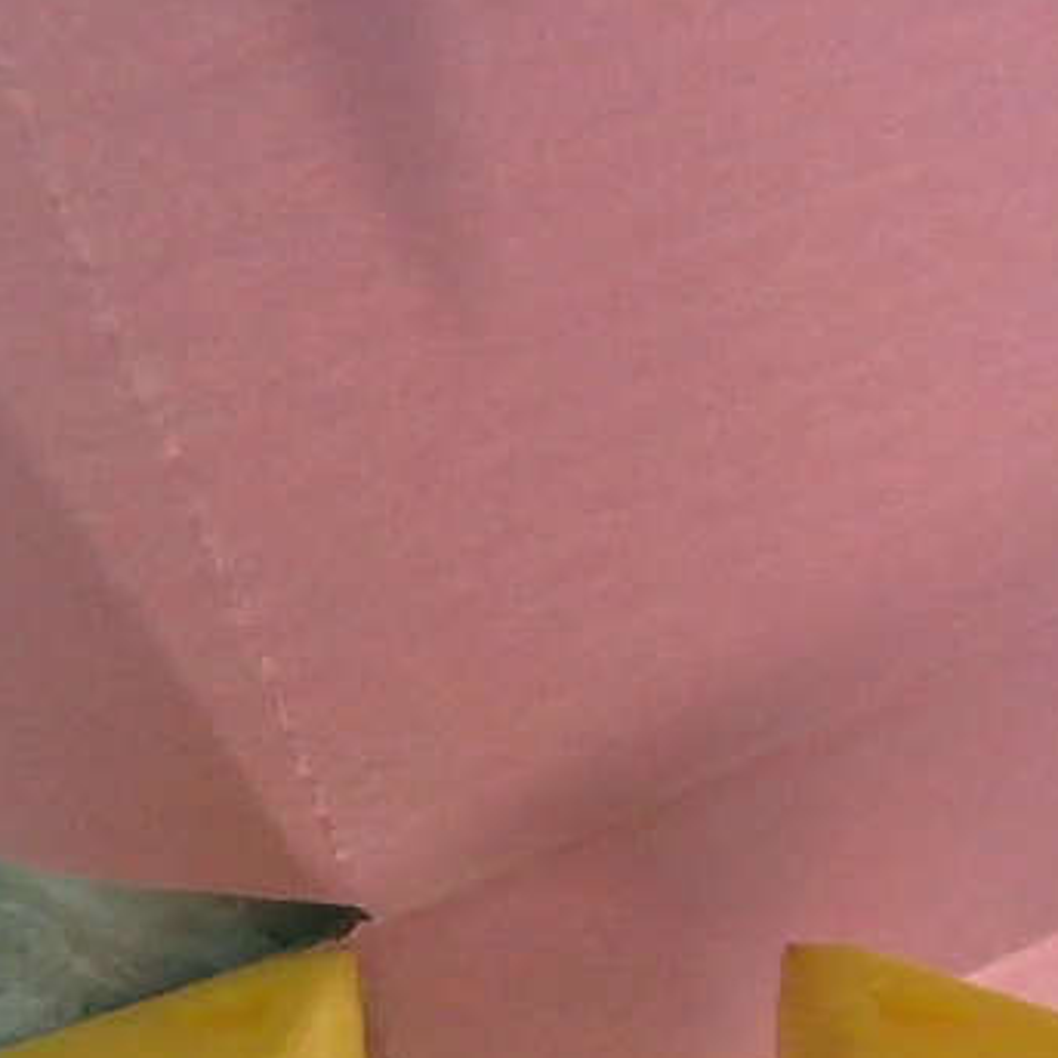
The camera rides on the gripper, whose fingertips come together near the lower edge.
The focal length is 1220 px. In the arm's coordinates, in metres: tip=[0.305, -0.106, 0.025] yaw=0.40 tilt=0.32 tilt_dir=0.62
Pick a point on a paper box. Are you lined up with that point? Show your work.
Paper box: at (633, 405)
Going straight down, the gripper lands at: (547, 974)
Gap right in the picture ≈ 0.008 m
Gap up in the picture ≈ 0.045 m
Picture right, in the arm's axes = (cos(yaw), sin(yaw)) = (cos(0.40), sin(0.40)) = (0.921, 0.389)
Picture up, in the arm's axes = (-sin(yaw), cos(yaw)) = (-0.389, 0.921)
Move = gap right × picture right + gap up × picture up = 0.008 × (0.921, 0.389) + 0.045 × (-0.389, 0.921) = (-0.010, 0.045) m
Target = tip + move = (0.305, -0.106) + (-0.010, 0.045) = (0.295, -0.061) m
Distance to move = √((-0.010)² + 0.045²) = 0.046 m
Lined up (within 0.02 m)? 0.046 ≥ 0.02, so no
